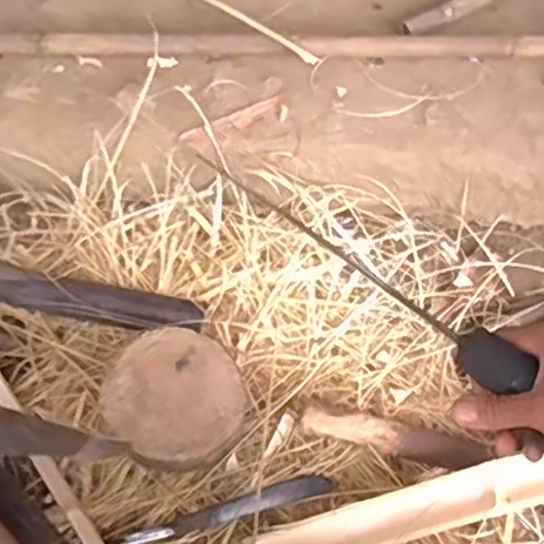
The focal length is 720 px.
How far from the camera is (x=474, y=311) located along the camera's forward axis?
1.453 metres

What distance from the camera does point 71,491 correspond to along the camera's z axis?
139.4cm

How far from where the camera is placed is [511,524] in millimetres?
1254

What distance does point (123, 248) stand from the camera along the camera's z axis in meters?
1.610

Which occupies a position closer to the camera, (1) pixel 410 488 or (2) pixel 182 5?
(1) pixel 410 488

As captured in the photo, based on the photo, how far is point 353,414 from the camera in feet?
4.464

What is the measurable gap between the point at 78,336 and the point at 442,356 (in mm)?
754

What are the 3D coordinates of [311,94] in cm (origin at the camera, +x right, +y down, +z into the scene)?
(8.8, -35.8, 151.6)

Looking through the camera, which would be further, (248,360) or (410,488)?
(248,360)

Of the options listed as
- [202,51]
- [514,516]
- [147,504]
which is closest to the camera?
[514,516]

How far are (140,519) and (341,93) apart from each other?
36.39 inches

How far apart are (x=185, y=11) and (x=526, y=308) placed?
3.190 feet

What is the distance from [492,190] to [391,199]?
207 millimetres

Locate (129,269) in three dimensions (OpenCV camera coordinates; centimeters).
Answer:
(-29.5, 0.0, 161.0)

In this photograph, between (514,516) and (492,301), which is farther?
(492,301)

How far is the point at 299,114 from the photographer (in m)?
1.547

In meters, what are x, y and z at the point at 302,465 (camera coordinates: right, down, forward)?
(0.062, 0.381, 1.389)

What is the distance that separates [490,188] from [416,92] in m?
0.257

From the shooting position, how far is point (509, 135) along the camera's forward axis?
138.1cm

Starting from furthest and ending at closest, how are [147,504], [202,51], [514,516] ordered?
[202,51] > [147,504] > [514,516]

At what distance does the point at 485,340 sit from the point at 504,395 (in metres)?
0.039

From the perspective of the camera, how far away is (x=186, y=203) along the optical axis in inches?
62.87

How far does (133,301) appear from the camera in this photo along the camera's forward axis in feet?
5.010
